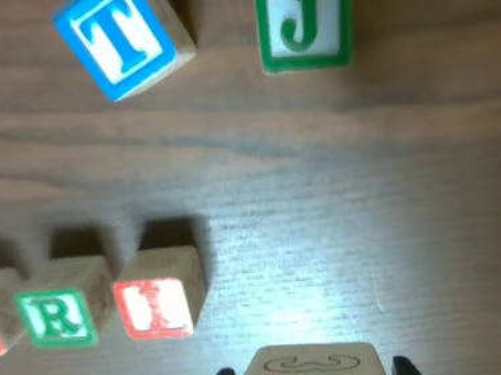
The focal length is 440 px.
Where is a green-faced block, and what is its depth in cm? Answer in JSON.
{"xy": [303, 26], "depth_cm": 13.9}
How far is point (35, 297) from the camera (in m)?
0.19
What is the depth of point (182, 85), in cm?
17.6
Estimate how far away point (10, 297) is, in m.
0.21
